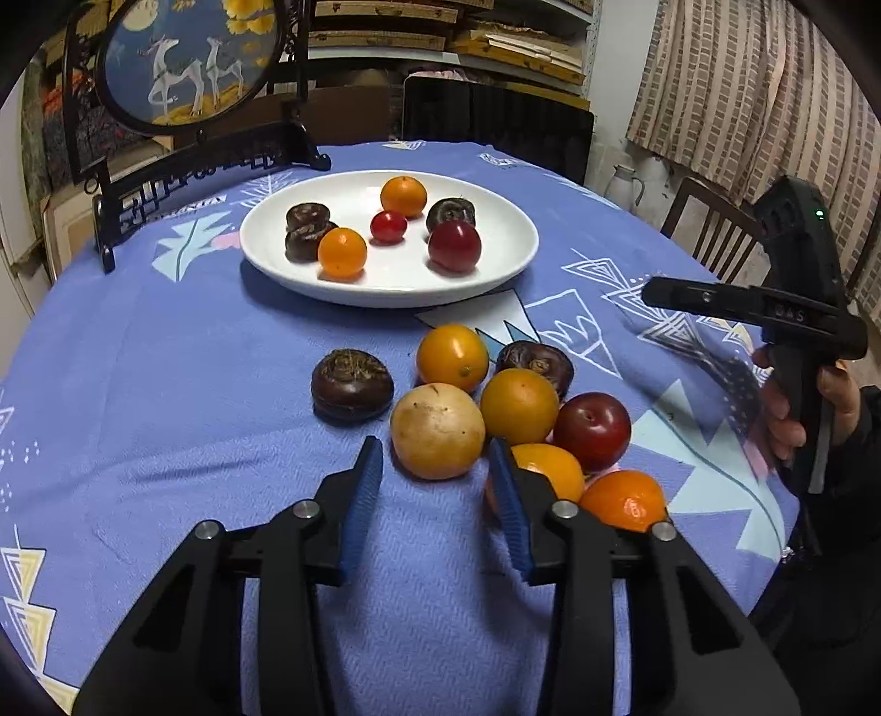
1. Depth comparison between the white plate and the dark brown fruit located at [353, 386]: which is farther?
white plate
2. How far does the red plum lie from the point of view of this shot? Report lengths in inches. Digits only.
5.3
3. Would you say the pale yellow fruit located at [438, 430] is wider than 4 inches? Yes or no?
no
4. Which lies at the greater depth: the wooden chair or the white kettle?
white kettle
